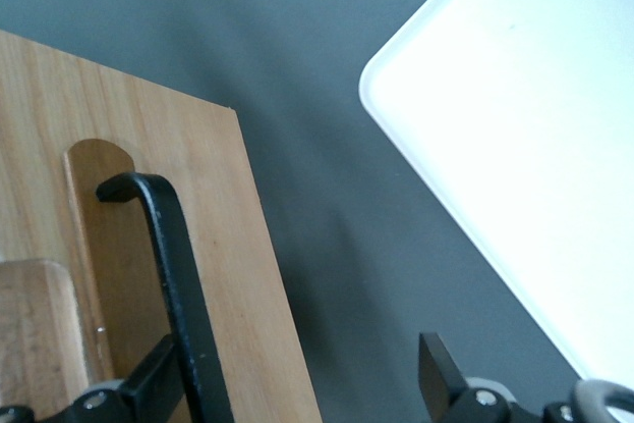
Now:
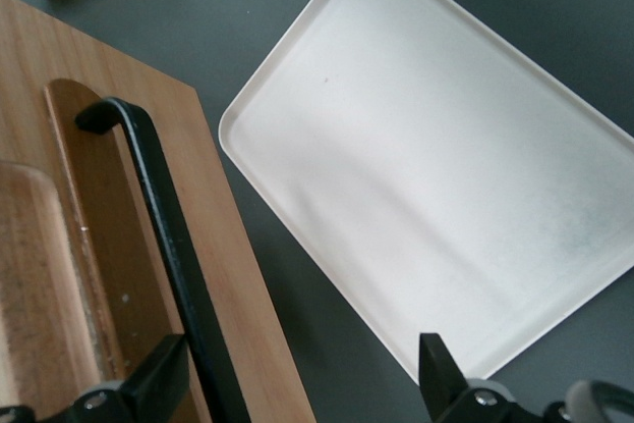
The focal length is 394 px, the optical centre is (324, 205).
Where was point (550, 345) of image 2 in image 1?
out of view
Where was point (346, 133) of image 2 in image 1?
[537, 95]
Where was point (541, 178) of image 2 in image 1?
out of view
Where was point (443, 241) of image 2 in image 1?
out of view
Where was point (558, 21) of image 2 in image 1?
out of view
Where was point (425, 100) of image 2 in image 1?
out of view
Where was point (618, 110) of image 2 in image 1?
out of view
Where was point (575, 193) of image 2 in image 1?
out of view
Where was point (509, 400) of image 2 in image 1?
on the gripper
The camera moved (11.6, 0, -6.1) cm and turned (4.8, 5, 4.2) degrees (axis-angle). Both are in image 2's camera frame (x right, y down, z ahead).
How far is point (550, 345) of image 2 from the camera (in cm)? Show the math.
In image 1: out of view, so can't triangulate
Depth by eye: about 31.9 cm
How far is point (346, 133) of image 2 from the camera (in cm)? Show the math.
In image 1: (537, 95)
Lens distortion: small
Corrected for the turn = (537, 95) rotated by (-4.8, -5, -4.2) degrees = (484, 120)
Shift in x = 484 - 346 = 138 px
Pixels from centre = 484 - 324 = 160 px
Depth = (focal length * move right - pixels from centre * move ahead) / shift = (394 * 11.6 - 160 * (-6.1)) / 138 = (4570.4 - (-976)) / 138 = 5546.4 / 138 = 40.2 cm
